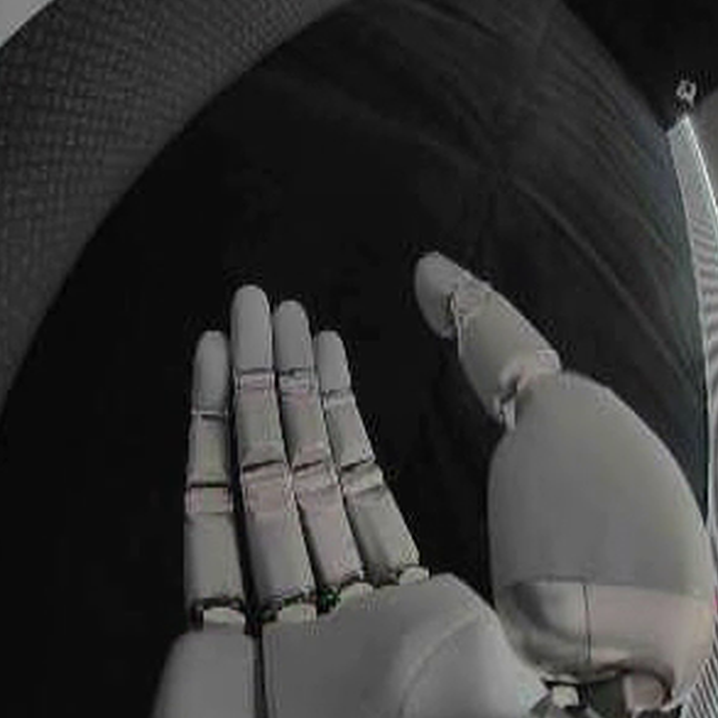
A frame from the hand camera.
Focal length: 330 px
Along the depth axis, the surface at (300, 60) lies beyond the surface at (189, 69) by 9 centimeters.
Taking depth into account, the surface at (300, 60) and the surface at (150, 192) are 19 centimeters apart.
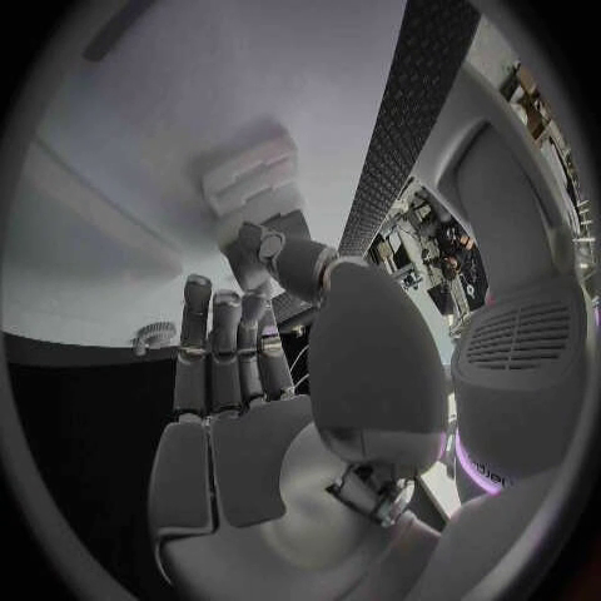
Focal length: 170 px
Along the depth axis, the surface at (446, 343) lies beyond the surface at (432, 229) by 58 centimeters.
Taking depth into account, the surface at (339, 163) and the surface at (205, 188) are 10 centimeters apart.
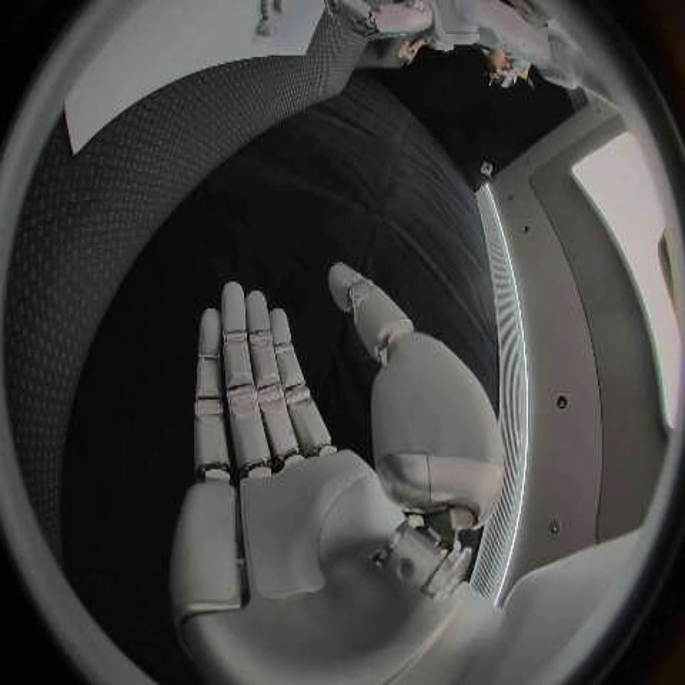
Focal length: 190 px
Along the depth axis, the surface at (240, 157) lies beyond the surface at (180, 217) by 5 centimeters.
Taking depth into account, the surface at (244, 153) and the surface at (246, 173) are 4 centimeters apart.
